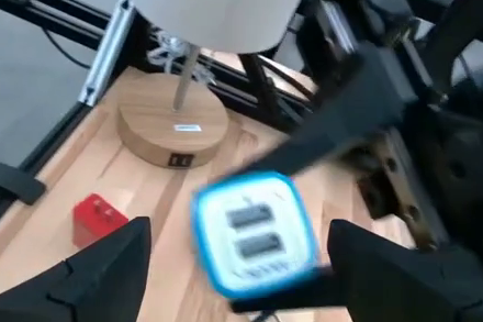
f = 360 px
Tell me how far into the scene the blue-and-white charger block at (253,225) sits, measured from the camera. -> 10.2 cm
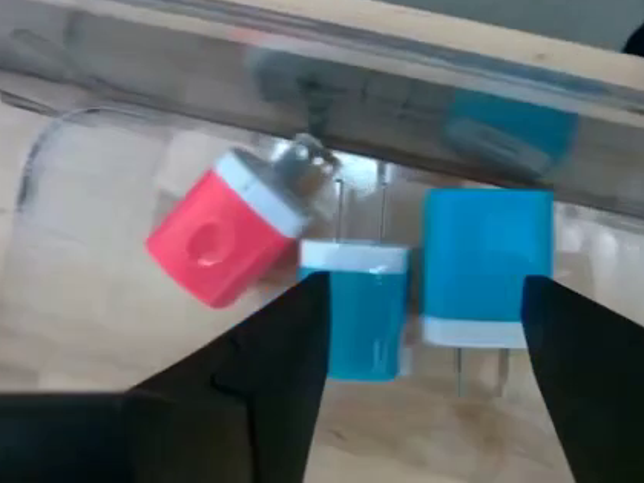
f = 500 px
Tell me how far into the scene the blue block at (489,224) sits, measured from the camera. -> 12.1 cm
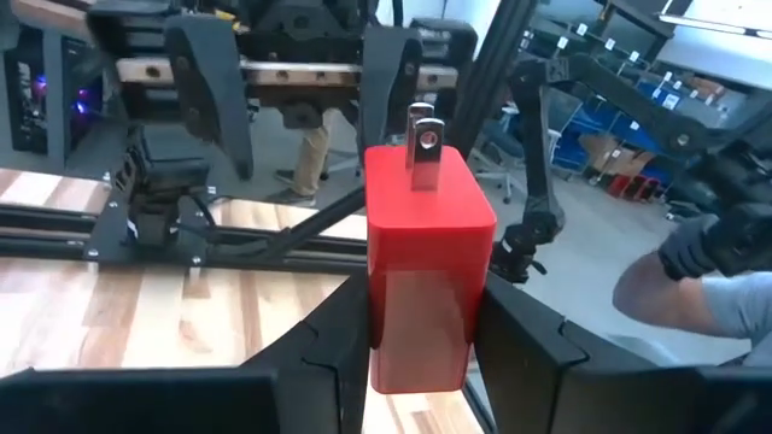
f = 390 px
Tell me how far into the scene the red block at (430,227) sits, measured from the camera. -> 8.2 cm
